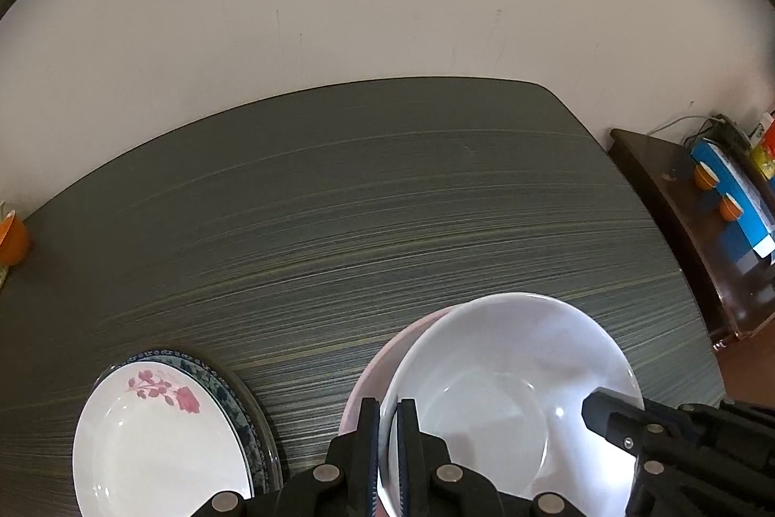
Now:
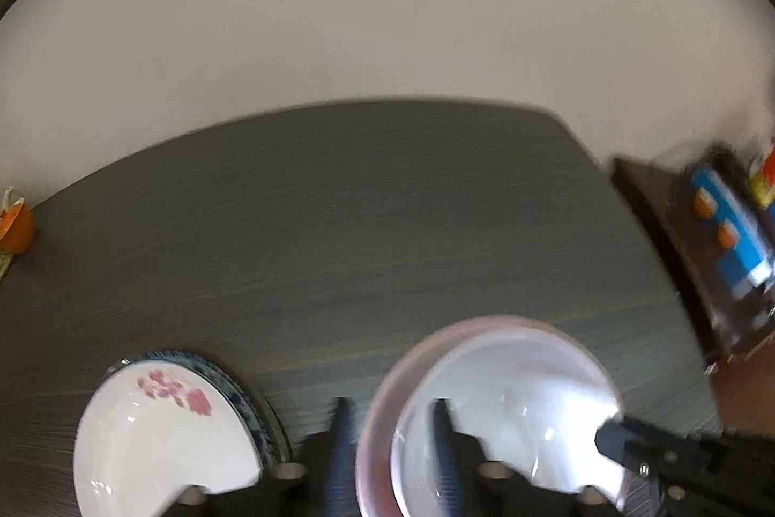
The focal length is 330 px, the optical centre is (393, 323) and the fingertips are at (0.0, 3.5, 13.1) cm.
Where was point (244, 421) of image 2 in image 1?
[230, 417]
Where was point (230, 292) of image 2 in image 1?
[219, 287]
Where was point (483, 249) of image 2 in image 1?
[478, 228]
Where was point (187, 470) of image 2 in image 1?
[179, 469]
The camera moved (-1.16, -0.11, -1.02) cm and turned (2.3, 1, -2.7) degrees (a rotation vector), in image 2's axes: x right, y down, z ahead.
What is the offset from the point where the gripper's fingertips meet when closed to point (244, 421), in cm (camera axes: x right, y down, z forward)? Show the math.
Same point in image 1: (230, 417)
Lens distortion: too large to triangulate
Depth ~ 18.7 cm
Right of the camera ~ -9.4 cm
Down from the camera ~ 6.2 cm
From the fingertips = (right, down, depth) - fingertips = (-9.4, 6.2, 18.7) - (0.0, 3.5, 13.1) = (-9.4, 2.7, 5.6) cm
Between the fingers? no
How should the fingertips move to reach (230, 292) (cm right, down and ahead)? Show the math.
Same point in image 1: (219, 287)
Lens distortion: too large to triangulate
Depth ~ 25.6 cm
Right of the camera ~ -13.9 cm
Down from the camera ~ -2.7 cm
From the fingertips = (right, down, depth) - fingertips = (-13.9, -2.7, 25.6) - (0.0, 3.5, 13.1) = (-13.9, -6.2, 12.5) cm
Between the fingers? no
